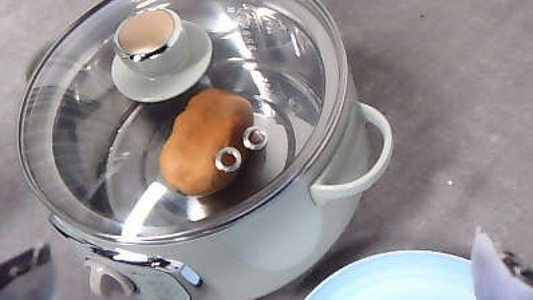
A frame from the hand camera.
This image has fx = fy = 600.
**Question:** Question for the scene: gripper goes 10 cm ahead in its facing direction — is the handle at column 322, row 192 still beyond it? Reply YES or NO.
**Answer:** YES.

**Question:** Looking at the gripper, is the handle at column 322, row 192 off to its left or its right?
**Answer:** right

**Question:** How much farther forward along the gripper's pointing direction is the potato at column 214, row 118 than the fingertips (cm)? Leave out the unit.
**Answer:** 30.7

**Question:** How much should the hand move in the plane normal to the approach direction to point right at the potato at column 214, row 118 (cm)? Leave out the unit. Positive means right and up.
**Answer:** [-3.9, -7.1]

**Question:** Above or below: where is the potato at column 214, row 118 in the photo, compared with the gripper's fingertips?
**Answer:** Above.

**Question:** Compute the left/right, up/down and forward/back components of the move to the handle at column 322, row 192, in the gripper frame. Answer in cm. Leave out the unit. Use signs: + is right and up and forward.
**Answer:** [3.4, -9.1, 22.2]

